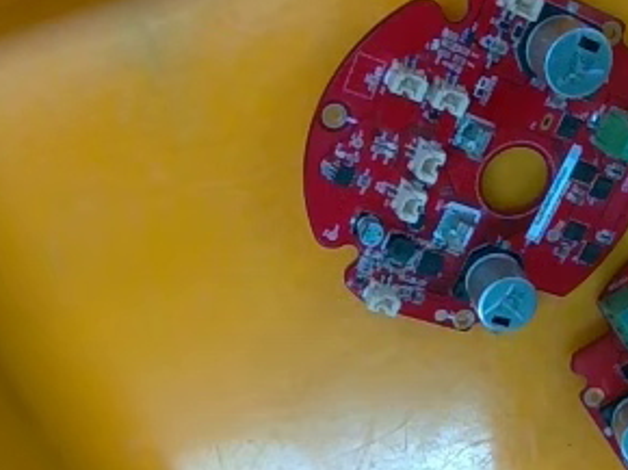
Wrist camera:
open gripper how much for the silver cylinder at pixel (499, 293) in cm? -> 1.5
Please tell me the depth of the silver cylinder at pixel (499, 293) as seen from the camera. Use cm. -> 21.5
